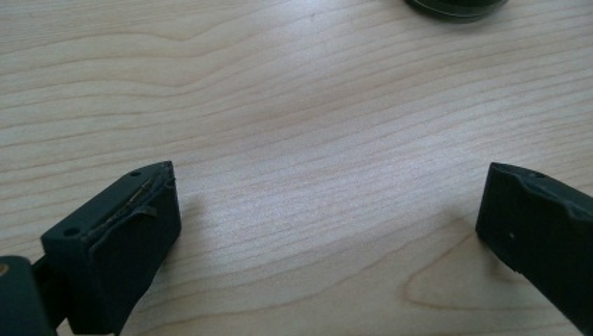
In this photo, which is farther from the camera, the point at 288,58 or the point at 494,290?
the point at 288,58

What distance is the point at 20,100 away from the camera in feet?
0.382

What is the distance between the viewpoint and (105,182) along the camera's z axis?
102mm

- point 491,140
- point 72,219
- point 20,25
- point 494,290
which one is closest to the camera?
point 72,219

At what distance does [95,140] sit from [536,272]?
0.444 feet

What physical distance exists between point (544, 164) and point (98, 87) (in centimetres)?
16.7

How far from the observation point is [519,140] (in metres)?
0.108

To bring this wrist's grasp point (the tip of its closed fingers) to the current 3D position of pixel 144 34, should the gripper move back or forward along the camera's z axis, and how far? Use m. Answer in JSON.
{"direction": "forward", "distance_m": 0.019}

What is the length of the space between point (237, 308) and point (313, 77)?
0.283 ft

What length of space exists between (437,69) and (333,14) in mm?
51

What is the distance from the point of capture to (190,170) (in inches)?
4.09

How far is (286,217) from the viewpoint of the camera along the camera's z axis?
0.097m

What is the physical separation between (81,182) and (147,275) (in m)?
0.052

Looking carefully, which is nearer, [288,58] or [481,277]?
[481,277]

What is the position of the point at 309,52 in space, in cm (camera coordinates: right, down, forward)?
(0.5, -4.8, 12.5)

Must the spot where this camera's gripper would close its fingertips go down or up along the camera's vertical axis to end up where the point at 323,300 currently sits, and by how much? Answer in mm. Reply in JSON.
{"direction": "down", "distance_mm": 36}

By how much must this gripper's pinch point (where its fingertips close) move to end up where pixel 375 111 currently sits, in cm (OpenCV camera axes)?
(1.9, -2.3, 0.1)

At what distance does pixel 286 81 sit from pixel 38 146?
0.305ft

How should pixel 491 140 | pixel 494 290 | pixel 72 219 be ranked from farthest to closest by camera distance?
pixel 491 140 → pixel 494 290 → pixel 72 219

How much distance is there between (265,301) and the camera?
0.284 feet

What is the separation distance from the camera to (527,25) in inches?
5.14

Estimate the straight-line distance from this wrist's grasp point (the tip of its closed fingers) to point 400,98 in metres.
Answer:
0.041

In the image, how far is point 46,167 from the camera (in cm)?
10.4

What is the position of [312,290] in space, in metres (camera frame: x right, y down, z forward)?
(0.005, 0.035, 0.088)

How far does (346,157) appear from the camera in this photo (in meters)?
0.105

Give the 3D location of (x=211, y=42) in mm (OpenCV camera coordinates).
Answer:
(-36, -53, 128)
